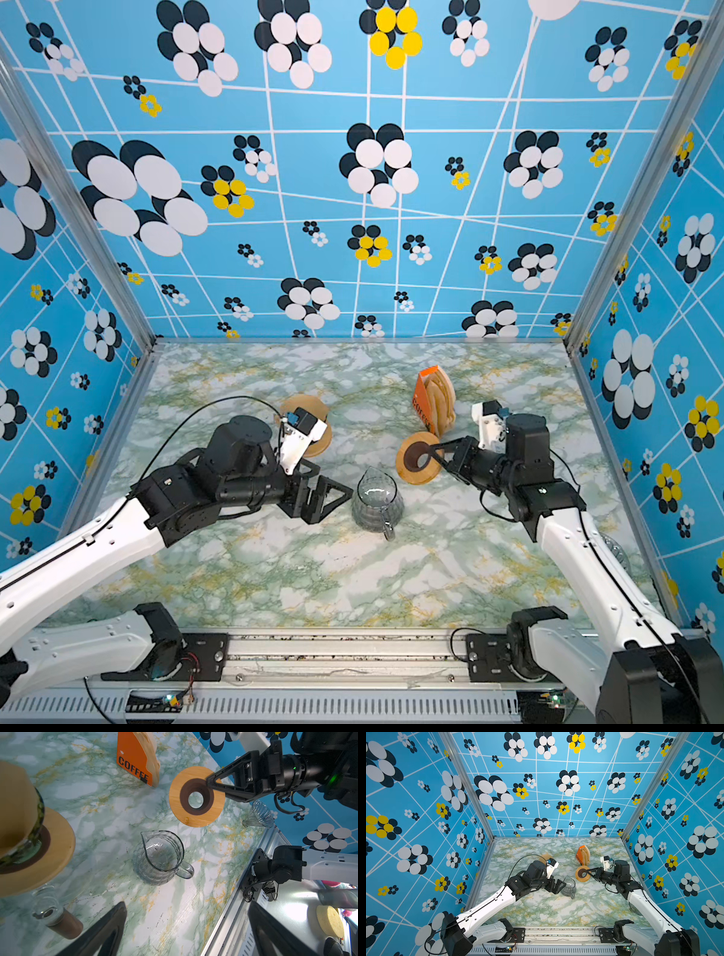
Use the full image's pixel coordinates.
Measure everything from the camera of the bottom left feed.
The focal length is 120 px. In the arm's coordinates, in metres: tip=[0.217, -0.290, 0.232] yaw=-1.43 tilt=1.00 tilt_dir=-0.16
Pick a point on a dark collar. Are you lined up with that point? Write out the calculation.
Dark collar: pixel (185, 800)
Where the gripper would land if it went straight down: (142, 904)
Error right in the picture ≈ 0.031 m
Error up in the picture ≈ 0.162 m
Picture right, in the arm's axes = (cos(yaw), sin(yaw)) = (cos(-1.43), sin(-1.43)) = (0.140, -0.990)
Picture up, in the arm's axes = (-sin(yaw), cos(yaw)) = (0.990, 0.140)
Move = error right × picture right + error up × picture up = 0.031 × (0.140, -0.990) + 0.162 × (0.990, 0.140) = (0.165, -0.008) m
Target = tip + move = (0.217, -0.290) + (0.165, -0.008) = (0.382, -0.298) m
Distance to move = √(0.165² + (-0.008)²) = 0.165 m
Lined up (within 0.02 m)? 0.165 ≥ 0.02, so no
